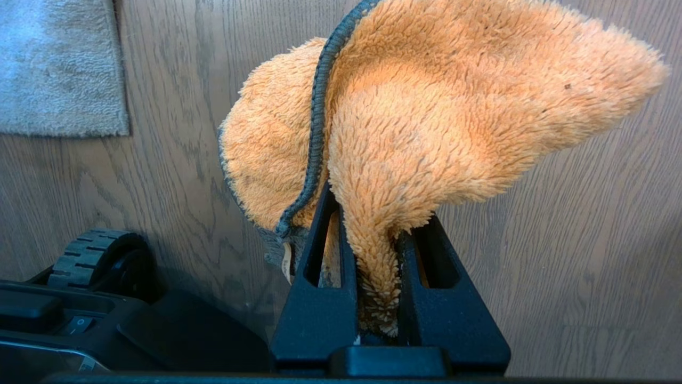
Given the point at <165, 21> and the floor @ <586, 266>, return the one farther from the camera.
the floor @ <586, 266>
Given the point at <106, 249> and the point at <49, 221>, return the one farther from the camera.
the point at <49, 221>
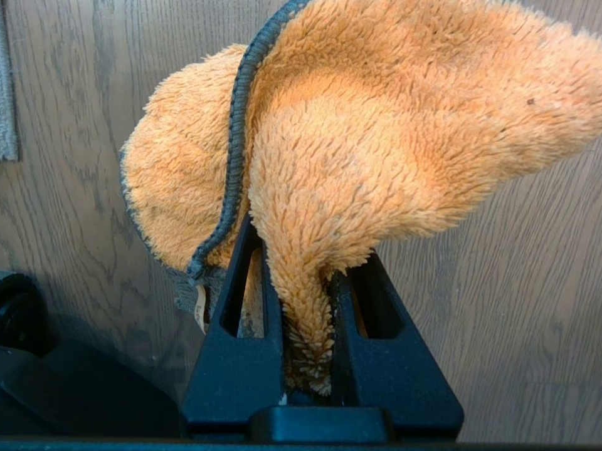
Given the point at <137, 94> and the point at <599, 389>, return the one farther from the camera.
the point at <599, 389>
